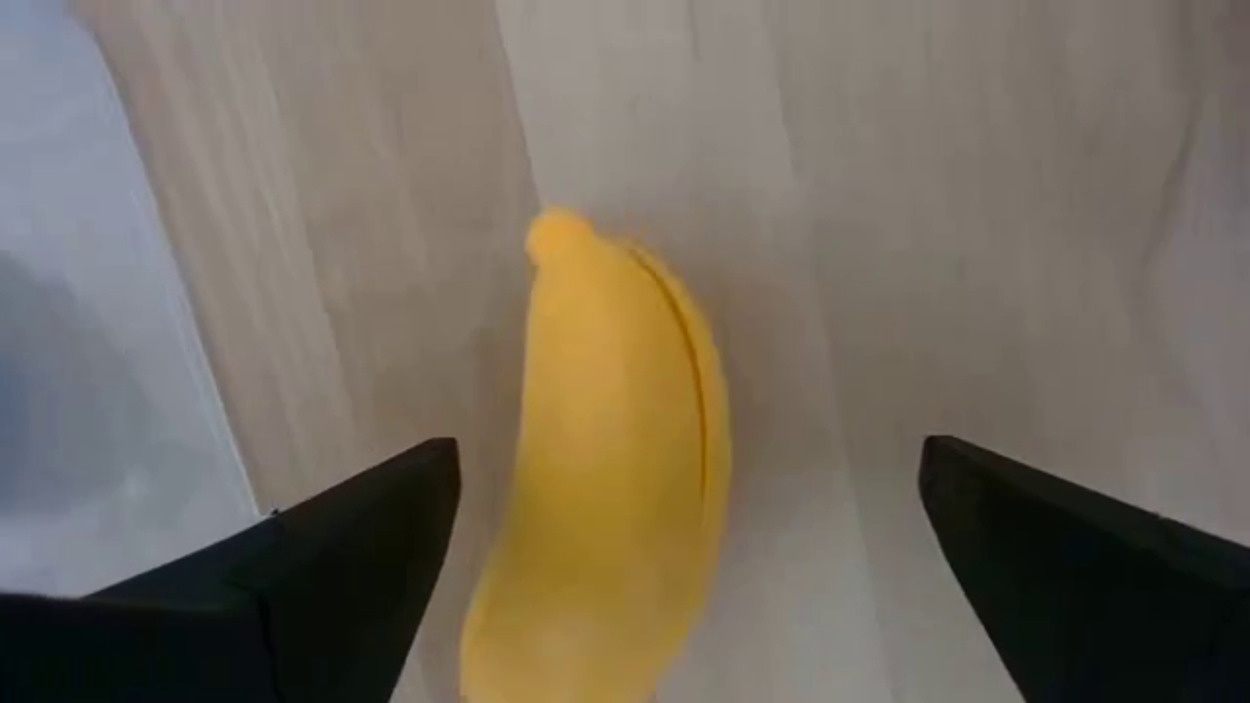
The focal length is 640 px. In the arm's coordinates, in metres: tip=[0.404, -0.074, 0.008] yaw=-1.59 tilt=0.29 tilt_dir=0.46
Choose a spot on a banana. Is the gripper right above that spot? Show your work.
Banana: at (596, 577)
Spot straight below the gripper: (689, 461)
Offset right in the image ≈ -0.013 m
Offset up in the image ≈ -0.014 m
Image right, in the arm's axes = (cos(yaw), sin(yaw)) = (cos(-1.59), sin(-1.59)) = (-0.019, -1.000)
Image up, in the arm's axes = (-sin(yaw), cos(yaw)) = (1.000, -0.019)
Move = offset right × image right + offset up × image up = -0.013 × (-0.019, -1.000) + (-0.014) × (1.000, -0.019) = (-0.014, 0.013) m
Target = tip + move = (0.404, -0.074) + (-0.014, 0.013) = (0.390, -0.061) m
Distance to move = √((-0.014)² + 0.013²) = 0.019 m
Lined up (within 0.02 m)? 0.019 < 0.02, so yes
